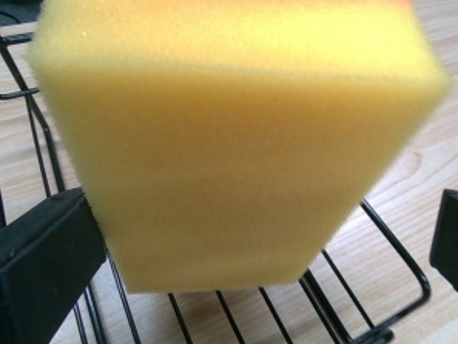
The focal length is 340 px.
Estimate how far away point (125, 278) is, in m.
0.126
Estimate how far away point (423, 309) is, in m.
0.178
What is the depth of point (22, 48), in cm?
25.7
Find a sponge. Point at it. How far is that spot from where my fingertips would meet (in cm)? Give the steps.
Where the fingertips would meet: at (261, 201), depth ≈ 11.4 cm
Sponge: at (241, 104), depth ≈ 5.7 cm
Forward = object depth - fingertip depth = 5.7 - 11.4 = -5.7 cm
Right of the fingertips ≈ -0.8 cm
Down from the fingertips ≈ -2.0 cm
Total distance = √(forward² + right² + down²) = √((-5.7)² + (-0.8)² + (-2.0)²) = 6.1 cm
